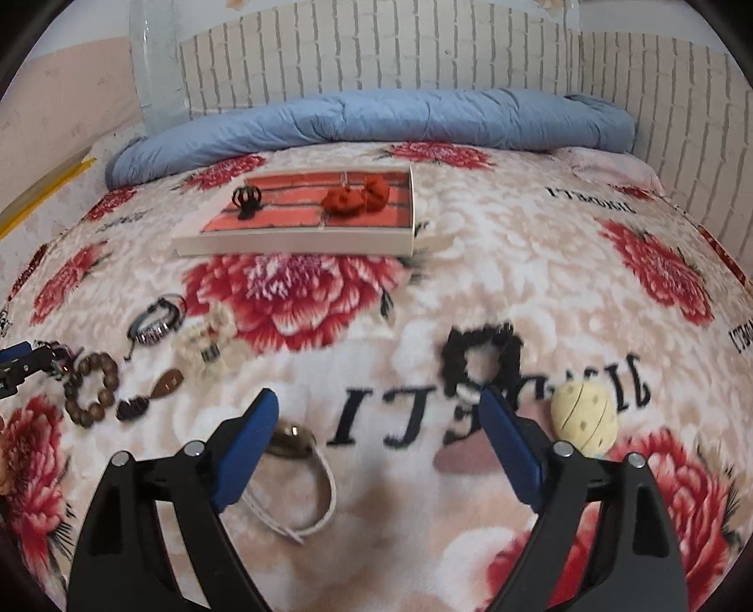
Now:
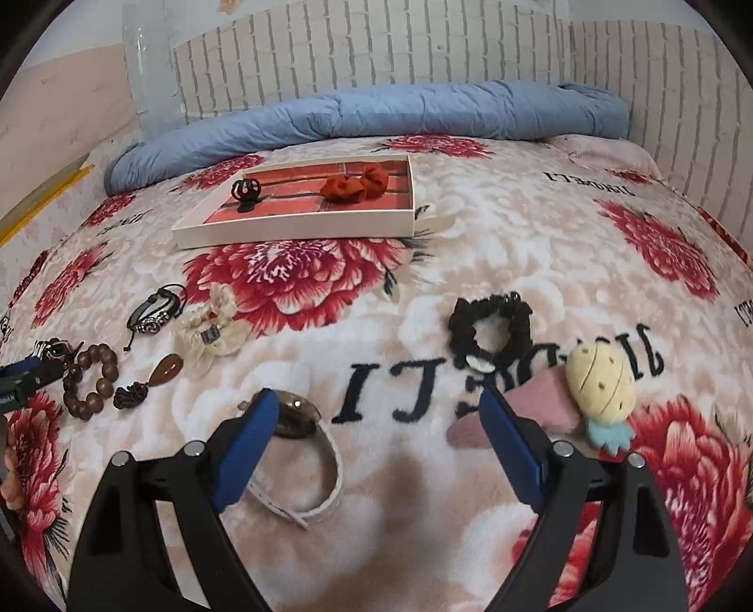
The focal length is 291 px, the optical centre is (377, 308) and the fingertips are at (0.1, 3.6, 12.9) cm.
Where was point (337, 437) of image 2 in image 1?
[331, 461]
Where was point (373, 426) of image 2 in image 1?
[366, 451]
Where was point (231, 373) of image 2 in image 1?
[231, 391]
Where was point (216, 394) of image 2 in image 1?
[216, 412]
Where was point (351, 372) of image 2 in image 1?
[346, 397]
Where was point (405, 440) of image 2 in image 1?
[395, 465]
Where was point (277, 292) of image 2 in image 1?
[275, 310]
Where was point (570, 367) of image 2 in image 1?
[555, 404]
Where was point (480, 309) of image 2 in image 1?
[473, 338]
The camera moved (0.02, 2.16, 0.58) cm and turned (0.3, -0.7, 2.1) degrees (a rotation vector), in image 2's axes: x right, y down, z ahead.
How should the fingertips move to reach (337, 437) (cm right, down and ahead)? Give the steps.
In image 1: (331, 461)
Lens distortion: too large to triangulate
Estimated depth ≈ 15.9 cm
Right of the camera ≈ -2.4 cm
Down from the camera ≈ 7.6 cm
Offset = (right, down, depth) − fingertips = (-2.4, 7.6, 15.9) − (0.1, 3.6, 12.9) = (-2.5, 4.0, 3.0) cm
Would closing now pinch that exact spot? no
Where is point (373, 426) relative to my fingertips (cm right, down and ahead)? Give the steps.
In image 1: (366, 451)
Lens distortion: too large to triangulate
Estimated depth ≈ 16.4 cm
Right of the camera ≈ -0.2 cm
Down from the camera ≈ 7.0 cm
Offset = (right, down, depth) − fingertips = (-0.2, 7.0, 16.4) − (0.1, 3.6, 12.9) = (-0.3, 3.4, 3.5) cm
Would closing now pinch that exact spot? no
